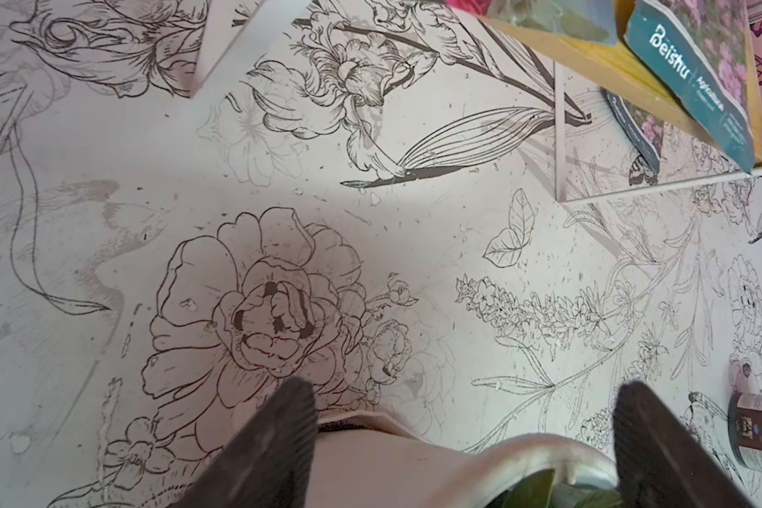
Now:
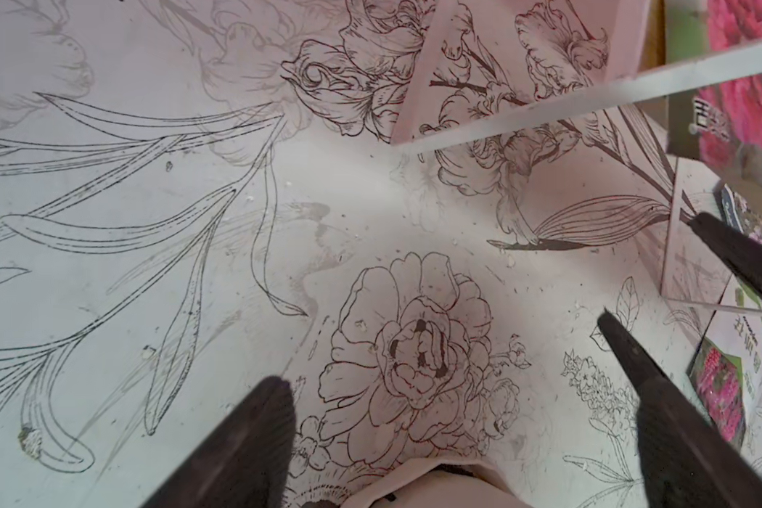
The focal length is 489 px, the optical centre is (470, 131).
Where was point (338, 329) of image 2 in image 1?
[158, 315]
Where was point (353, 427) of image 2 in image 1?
[199, 415]
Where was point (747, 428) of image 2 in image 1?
[668, 306]
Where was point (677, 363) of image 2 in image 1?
[584, 263]
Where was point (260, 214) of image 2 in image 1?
[13, 207]
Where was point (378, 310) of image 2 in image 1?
[210, 283]
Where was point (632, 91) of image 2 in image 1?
out of view
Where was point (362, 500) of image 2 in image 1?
hidden
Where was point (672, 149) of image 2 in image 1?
out of view
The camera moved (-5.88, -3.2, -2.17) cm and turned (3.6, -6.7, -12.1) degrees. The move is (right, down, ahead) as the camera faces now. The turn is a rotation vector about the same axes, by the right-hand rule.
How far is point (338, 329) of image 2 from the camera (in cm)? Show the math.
Match in image 1: (158, 315)
Lens distortion: small, but non-square pixels can throw off triangulation
Depth by eye ~ 24.7 cm
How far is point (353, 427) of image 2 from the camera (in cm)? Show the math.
Match in image 1: (199, 415)
Lens distortion: small, but non-square pixels can throw off triangulation
Depth by eye ~ 24.4 cm
